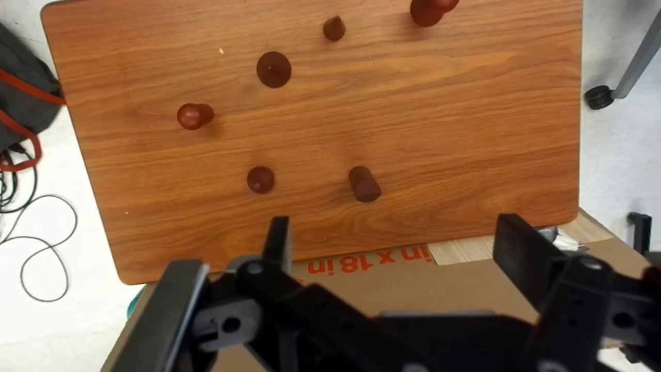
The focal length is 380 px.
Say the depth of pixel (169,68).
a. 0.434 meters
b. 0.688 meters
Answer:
a
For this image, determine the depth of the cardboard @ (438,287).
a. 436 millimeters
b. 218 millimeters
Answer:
a
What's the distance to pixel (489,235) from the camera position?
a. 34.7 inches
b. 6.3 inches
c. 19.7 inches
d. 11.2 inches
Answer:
c
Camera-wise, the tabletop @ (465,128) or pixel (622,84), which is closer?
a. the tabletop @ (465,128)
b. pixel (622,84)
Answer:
a
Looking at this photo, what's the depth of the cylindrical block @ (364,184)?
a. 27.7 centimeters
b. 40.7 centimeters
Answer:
b
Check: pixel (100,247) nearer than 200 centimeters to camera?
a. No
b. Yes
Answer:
b
